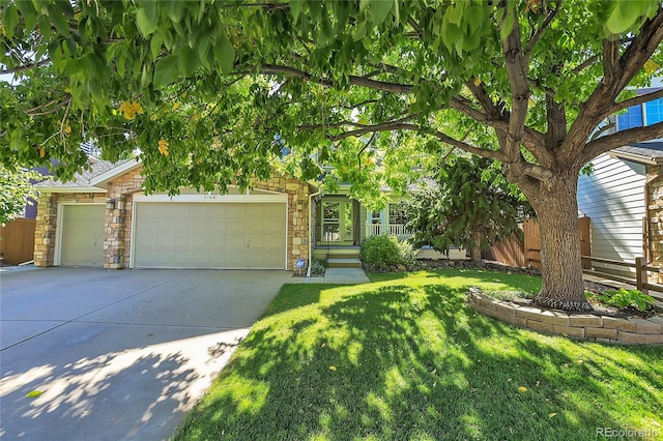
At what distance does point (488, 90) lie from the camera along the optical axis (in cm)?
441

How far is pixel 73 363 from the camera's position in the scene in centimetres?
362

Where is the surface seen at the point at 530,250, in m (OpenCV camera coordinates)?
(6.82, 1.01, 10.49)

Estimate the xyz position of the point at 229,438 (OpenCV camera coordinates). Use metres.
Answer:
(-0.76, 1.62, 2.28)

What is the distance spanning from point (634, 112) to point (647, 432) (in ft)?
37.1

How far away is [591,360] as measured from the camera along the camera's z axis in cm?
318

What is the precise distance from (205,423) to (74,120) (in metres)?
3.41

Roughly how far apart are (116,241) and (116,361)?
29.0 ft

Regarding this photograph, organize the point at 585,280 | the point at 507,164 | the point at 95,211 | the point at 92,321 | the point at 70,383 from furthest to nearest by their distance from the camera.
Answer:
the point at 95,211 → the point at 585,280 → the point at 92,321 → the point at 507,164 → the point at 70,383

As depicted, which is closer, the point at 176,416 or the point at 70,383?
the point at 176,416

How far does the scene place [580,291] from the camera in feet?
14.1

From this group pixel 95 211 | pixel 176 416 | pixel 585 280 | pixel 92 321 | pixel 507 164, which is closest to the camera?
pixel 176 416

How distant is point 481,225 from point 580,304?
6534mm

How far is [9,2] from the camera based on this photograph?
4.04ft

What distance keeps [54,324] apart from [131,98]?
4.27m

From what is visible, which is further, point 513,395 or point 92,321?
point 92,321

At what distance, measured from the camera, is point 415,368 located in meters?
3.21

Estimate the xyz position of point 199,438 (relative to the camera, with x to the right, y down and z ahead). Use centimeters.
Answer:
(-99, 163, 229)

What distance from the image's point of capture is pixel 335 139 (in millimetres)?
4938

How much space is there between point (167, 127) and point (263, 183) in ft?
22.5

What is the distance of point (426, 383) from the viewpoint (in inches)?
115

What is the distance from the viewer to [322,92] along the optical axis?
191 inches

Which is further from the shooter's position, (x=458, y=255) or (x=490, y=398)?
(x=458, y=255)
